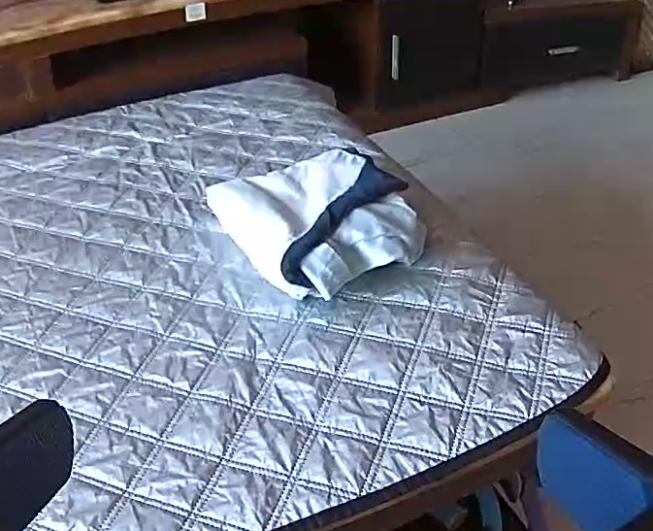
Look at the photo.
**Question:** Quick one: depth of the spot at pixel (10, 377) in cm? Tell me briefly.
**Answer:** Estimated at 54.3cm.

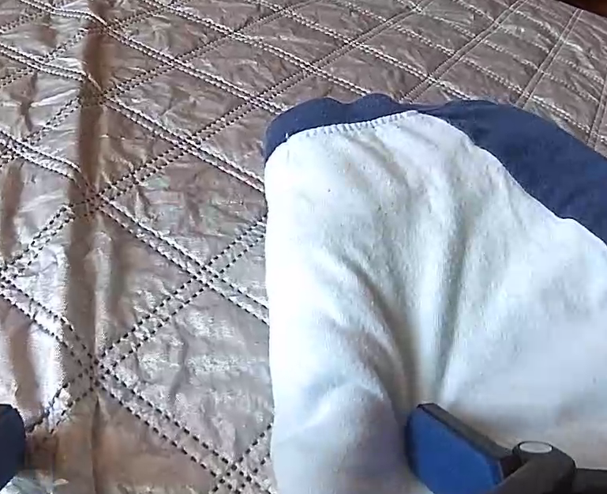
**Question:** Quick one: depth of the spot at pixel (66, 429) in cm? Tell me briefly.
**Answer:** Estimated at 16.8cm.

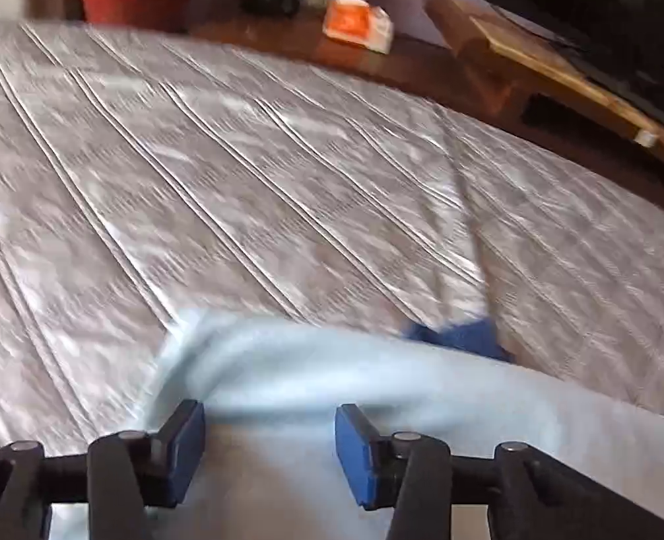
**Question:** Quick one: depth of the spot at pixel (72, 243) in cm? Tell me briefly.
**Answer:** Estimated at 20.3cm.

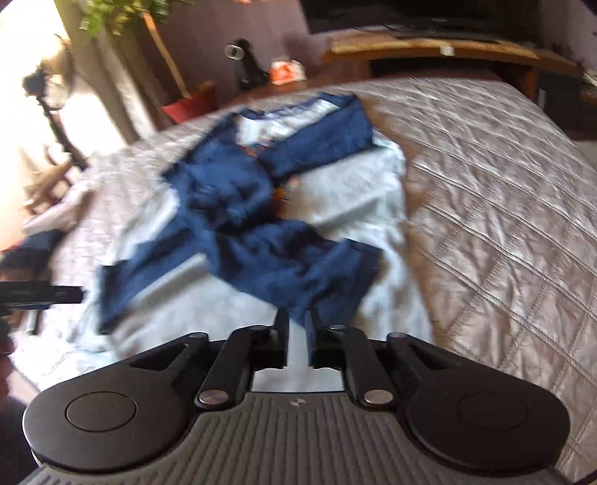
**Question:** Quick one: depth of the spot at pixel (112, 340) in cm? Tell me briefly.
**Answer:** Estimated at 24.7cm.

